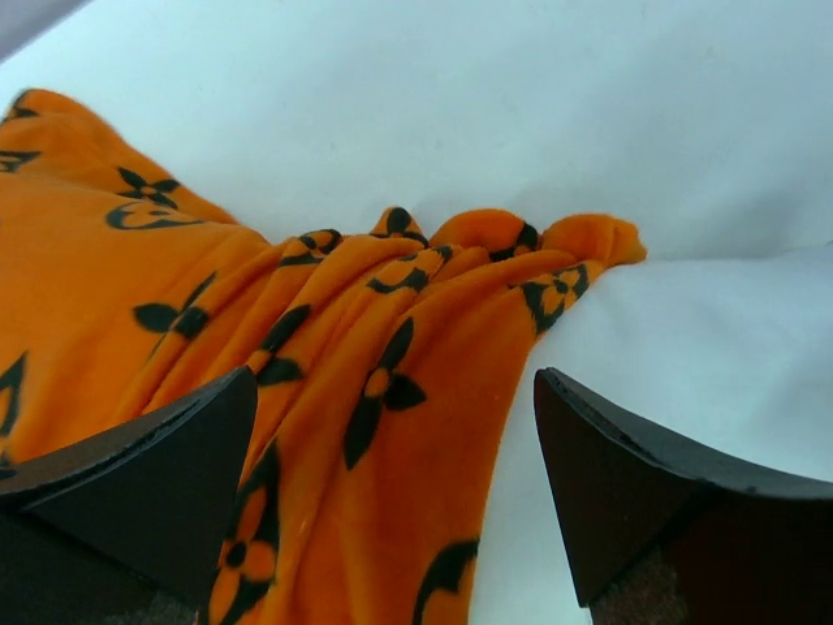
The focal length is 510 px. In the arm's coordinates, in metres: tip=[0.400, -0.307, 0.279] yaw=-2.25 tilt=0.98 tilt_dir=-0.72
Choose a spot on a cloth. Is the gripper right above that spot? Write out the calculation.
Cloth: pixel (385, 339)
Spot straight below the gripper: (396, 375)
Gap right in the image ≈ -0.005 m
Gap up in the image ≈ 0.014 m
Image right, in the arm's axes = (cos(yaw), sin(yaw)) = (cos(-2.25), sin(-2.25)) = (-0.628, -0.778)
Image up, in the arm's axes = (-sin(yaw), cos(yaw)) = (0.778, -0.628)
Move = gap right · image right + gap up · image up = -0.005 · (-0.628, -0.778) + 0.014 · (0.778, -0.628) = (0.014, -0.005) m
New position = tip + move = (0.400, -0.307) + (0.014, -0.005) = (0.414, -0.312) m
Distance to move = √(0.014² + (-0.005)²) = 0.015 m
Lined up (within 0.02 m)? 0.015 < 0.02, so yes
